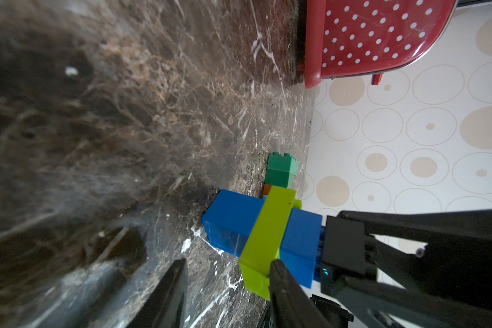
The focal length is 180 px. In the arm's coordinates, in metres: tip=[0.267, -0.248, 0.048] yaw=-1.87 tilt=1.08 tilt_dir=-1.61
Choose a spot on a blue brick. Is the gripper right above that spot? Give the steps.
Blue brick: pixel (230, 217)
Where the gripper would land: (172, 244)
Gap right in the image ≈ 0.034 m
Gap up in the image ≈ 0.007 m
Image right, in the arm's axes = (cos(yaw), sin(yaw)) = (cos(-1.87), sin(-1.87)) = (-0.295, -0.956)
Image up, in the arm's axes = (-sin(yaw), cos(yaw)) = (0.956, -0.295)
Move = gap right × image right + gap up × image up = 0.034 × (-0.295, -0.956) + 0.007 × (0.956, -0.295) = (-0.003, -0.035) m
New position = tip + move = (0.267, -0.248) + (-0.003, -0.035) = (0.264, -0.283) m
Length of the move = √((-0.003)² + (-0.035)²) = 0.035 m
Lined up (within 0.02 m)? 0.035 ≥ 0.02, so no
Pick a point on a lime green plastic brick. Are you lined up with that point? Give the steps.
Lime green plastic brick: pixel (263, 246)
Where the gripper would land: (172, 244)
Gap right in the image ≈ 0.023 m
Gap up in the image ≈ 0.002 m
Image right, in the arm's axes = (cos(yaw), sin(yaw)) = (cos(-1.87), sin(-1.87)) = (-0.295, -0.956)
Image up, in the arm's axes = (-sin(yaw), cos(yaw)) = (0.956, -0.295)
Move = gap right × image right + gap up × image up = 0.023 × (-0.295, -0.956) + 0.002 × (0.956, -0.295) = (-0.005, -0.023) m
New position = tip + move = (0.267, -0.248) + (-0.005, -0.023) = (0.262, -0.271) m
Length of the move = √((-0.005)² + (-0.023)²) = 0.024 m
Lined up (within 0.02 m)? 0.024 ≥ 0.02, so no
